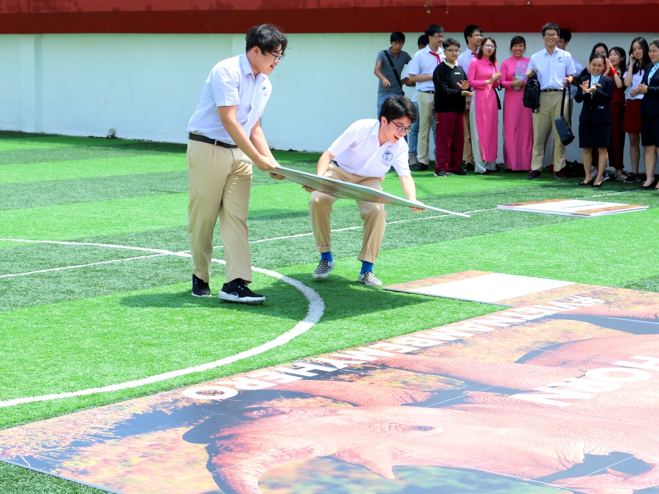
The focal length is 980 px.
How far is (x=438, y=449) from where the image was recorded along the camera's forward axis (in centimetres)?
402

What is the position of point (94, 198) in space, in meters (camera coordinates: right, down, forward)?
(-2.97, -0.61, 12.40)

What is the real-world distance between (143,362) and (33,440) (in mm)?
1219

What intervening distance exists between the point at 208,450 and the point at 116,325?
220 centimetres

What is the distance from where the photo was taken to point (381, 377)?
5.02m

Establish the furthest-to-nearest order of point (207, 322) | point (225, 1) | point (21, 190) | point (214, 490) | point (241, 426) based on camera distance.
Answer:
point (225, 1)
point (21, 190)
point (207, 322)
point (241, 426)
point (214, 490)

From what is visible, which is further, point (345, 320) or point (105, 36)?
point (105, 36)

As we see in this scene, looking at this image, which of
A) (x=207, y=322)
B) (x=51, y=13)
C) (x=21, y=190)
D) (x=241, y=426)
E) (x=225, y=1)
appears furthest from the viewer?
(x=51, y=13)

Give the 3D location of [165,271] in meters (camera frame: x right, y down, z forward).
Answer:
(-1.30, 0.20, 7.77)

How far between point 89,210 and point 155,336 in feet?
19.4

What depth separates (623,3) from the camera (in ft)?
48.0

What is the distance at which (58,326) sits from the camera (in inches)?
236

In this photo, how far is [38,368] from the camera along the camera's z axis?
16.8ft

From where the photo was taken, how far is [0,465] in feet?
12.3

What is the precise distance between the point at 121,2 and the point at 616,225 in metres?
14.7

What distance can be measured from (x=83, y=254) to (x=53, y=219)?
7.53ft

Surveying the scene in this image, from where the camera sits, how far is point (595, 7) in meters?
14.9

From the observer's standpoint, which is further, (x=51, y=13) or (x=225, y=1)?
(x=51, y=13)

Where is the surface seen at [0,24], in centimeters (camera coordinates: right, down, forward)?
(-822, -556, 2444)

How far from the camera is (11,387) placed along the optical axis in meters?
4.79

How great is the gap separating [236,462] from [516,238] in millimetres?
5953

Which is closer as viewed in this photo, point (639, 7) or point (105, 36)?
point (639, 7)

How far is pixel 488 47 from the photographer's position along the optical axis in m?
14.9
